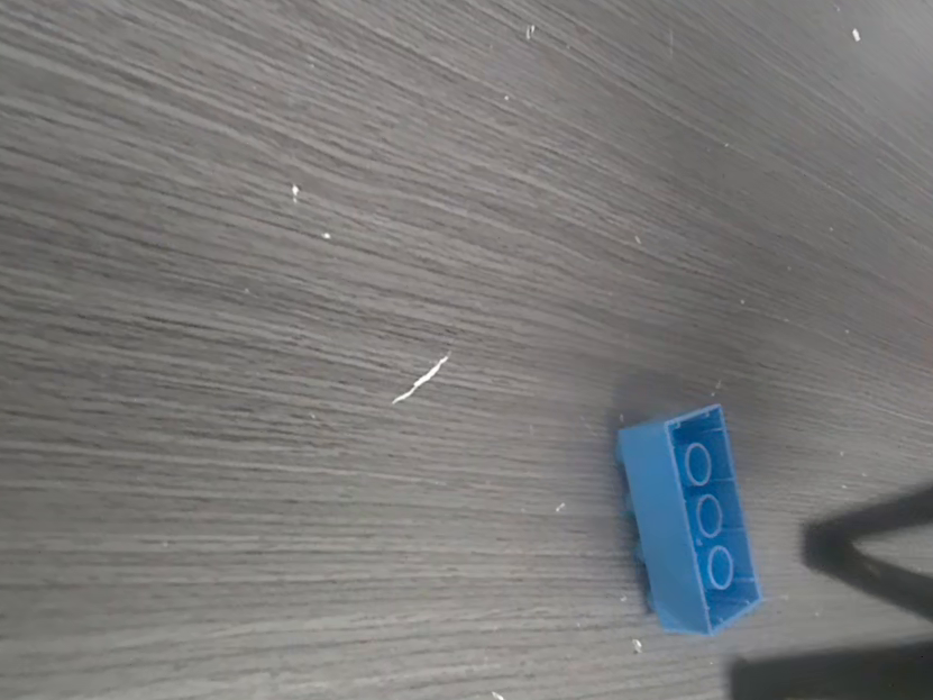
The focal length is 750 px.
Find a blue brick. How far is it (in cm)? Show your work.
Position in the image: (676, 454)
Edge pixels: (667, 419), (714, 632)
Size in the image = √((714 − 667)² + (632 − 419)²) = 218 px
Actual size ≈ 6.4 cm
Distance from the camera = focal length × actual size / size in the image = 750 × 6.4 / 218 = 22.0 cm
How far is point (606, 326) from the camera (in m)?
0.255
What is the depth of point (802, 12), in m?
0.370
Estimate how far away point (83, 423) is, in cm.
15.5
